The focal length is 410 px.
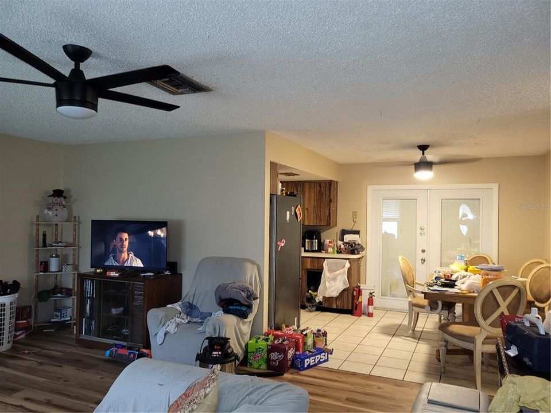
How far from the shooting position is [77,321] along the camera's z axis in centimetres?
460

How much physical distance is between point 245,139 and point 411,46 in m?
2.48

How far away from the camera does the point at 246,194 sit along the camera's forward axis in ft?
14.6

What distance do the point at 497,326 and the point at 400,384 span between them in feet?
3.20

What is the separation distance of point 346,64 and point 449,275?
120 inches

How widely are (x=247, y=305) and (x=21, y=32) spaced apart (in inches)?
109

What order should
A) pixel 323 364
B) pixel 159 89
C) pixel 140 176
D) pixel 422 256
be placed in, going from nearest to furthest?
pixel 159 89 → pixel 323 364 → pixel 140 176 → pixel 422 256

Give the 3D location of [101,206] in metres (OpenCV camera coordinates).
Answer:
(-2.23, 0.00, 5.32)

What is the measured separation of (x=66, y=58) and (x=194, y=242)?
262 centimetres

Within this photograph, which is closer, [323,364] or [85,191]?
[323,364]

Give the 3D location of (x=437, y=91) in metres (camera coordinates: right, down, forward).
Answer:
(1.17, -0.83, 2.97)

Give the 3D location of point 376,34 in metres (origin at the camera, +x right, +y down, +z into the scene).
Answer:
(0.51, -0.86, 2.07)

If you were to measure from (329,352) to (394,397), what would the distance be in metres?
1.05

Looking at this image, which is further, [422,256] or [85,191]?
[422,256]

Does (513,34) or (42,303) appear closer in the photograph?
(513,34)

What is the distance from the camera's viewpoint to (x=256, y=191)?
438 centimetres

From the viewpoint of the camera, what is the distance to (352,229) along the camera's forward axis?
22.3 feet

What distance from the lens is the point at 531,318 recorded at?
6.91 feet

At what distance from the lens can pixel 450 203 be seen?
626 centimetres

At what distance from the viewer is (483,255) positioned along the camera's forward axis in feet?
18.5

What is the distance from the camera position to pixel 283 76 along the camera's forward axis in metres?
2.70

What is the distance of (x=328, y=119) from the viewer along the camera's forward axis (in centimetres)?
385

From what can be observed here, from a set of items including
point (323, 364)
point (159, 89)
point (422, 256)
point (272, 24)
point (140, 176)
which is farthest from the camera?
point (422, 256)
